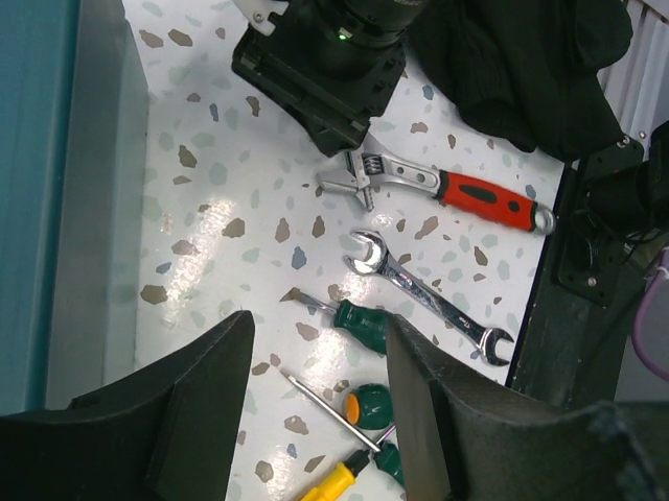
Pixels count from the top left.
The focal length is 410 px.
closer to viewer the point at (243, 53) vs the red-handled wrench at (460, 190) = the point at (243, 53)
Distance (the point at (492, 177), the point at (161, 270)) = 317 mm
the point at (211, 304)/the point at (540, 381) farther from lens = the point at (540, 381)
distance from the red-handled wrench at (460, 190) to the point at (211, 304) = 239 mm
